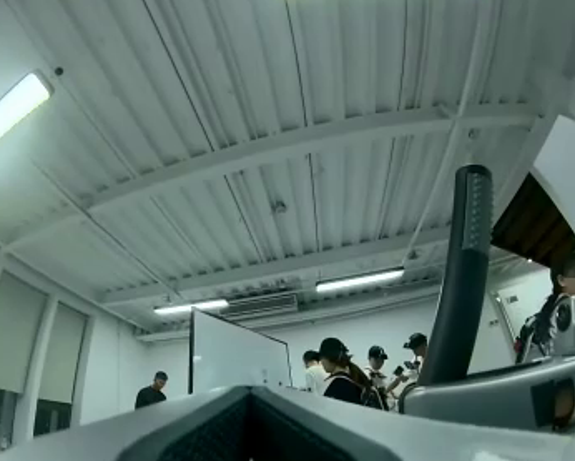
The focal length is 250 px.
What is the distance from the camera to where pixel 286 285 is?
3.68m

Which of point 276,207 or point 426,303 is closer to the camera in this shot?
point 276,207

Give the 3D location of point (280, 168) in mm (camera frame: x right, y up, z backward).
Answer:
(-56, 514, -2086)

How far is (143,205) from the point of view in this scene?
2.08m

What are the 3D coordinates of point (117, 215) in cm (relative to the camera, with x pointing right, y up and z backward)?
(-163.6, 18.1, -209.4)

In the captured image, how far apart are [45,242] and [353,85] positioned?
11.174 ft

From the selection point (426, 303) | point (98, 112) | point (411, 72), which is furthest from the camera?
point (426, 303)

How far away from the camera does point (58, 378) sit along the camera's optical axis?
213.0 cm

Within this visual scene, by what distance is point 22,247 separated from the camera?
1959 millimetres

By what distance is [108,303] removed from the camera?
2989mm

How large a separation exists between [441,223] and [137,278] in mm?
4094

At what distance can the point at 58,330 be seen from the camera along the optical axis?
2400mm

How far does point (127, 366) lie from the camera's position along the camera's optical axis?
3.36m

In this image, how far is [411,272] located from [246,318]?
266.2cm

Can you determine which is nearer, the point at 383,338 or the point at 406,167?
the point at 406,167

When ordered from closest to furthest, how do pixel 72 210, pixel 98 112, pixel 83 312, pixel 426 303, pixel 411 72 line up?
pixel 98 112 → pixel 411 72 → pixel 72 210 → pixel 83 312 → pixel 426 303

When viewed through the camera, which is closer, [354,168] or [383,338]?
[354,168]

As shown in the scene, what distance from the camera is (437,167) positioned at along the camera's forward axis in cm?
230.8

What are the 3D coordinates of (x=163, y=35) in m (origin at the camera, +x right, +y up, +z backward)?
(-0.642, 1.122, -1.132)

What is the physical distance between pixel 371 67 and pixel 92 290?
4134mm

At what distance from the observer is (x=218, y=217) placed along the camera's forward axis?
7.846 ft

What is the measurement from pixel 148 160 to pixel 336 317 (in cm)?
339.3

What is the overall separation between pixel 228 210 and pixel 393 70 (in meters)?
1.75
